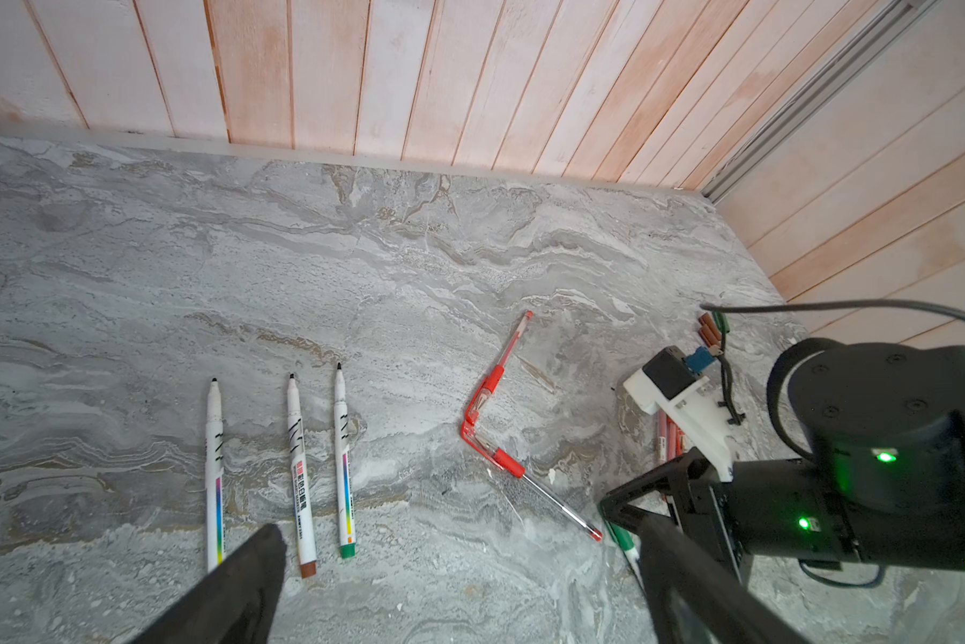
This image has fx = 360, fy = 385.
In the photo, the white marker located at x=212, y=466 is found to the left of the gripper.
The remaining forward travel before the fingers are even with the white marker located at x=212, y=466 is 11.6 centimetres.
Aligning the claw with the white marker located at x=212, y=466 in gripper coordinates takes 16.1 centimetres to the left and 9.2 centimetres down.
